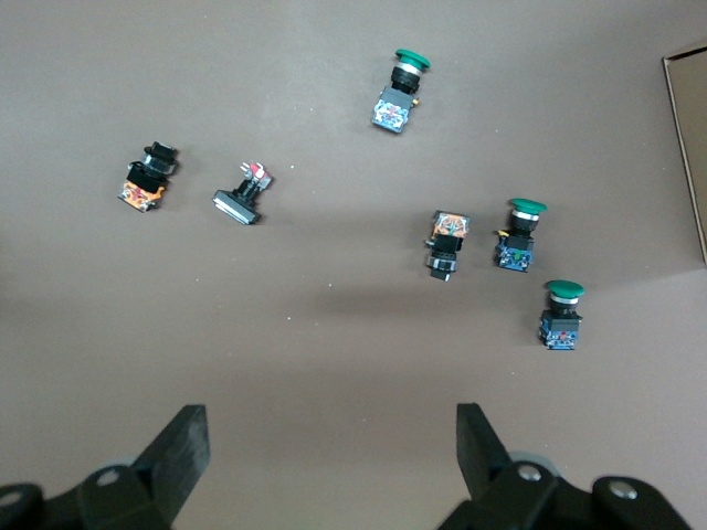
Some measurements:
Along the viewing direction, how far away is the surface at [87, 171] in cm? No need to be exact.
50 centimetres
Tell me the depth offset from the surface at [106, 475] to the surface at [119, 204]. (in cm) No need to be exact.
40 centimetres
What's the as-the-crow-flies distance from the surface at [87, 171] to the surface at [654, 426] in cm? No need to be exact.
78 centimetres
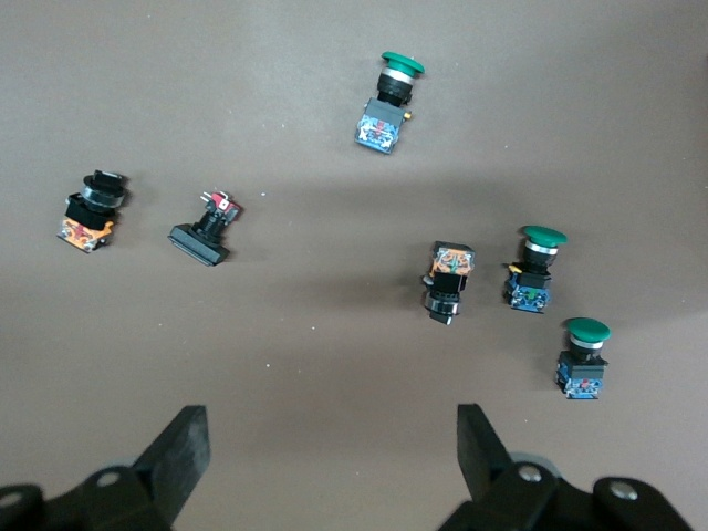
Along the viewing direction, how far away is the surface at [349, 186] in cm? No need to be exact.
40 centimetres
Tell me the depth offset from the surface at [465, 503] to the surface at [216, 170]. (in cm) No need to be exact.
32 centimetres
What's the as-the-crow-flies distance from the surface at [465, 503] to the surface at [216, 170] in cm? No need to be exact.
38 centimetres
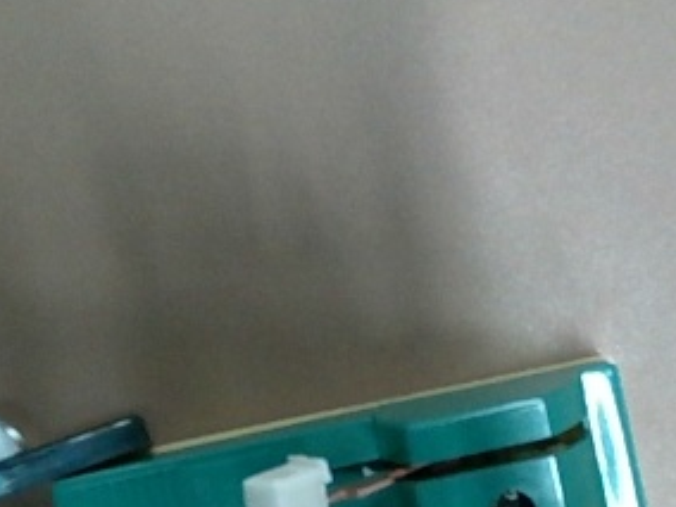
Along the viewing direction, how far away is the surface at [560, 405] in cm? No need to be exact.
17 centimetres
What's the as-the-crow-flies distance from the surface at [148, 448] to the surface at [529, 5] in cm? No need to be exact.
13 centimetres
